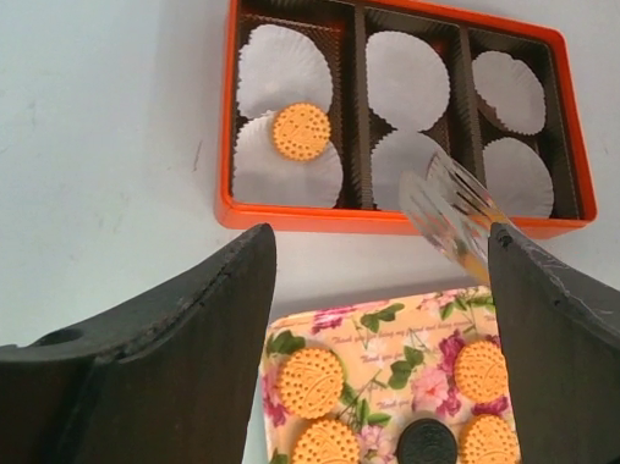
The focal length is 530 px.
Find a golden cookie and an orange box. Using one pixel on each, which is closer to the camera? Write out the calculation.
Golden cookie: pixel (310, 381), depth ≈ 37.2 cm
Orange box: pixel (328, 11), depth ≈ 46.0 cm
Comparison: 37.2 < 46.0
Closer: golden cookie
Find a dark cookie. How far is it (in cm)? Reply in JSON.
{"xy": [428, 440], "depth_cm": 38.8}
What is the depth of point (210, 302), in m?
0.093
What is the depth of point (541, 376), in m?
0.098
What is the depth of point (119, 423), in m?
0.062
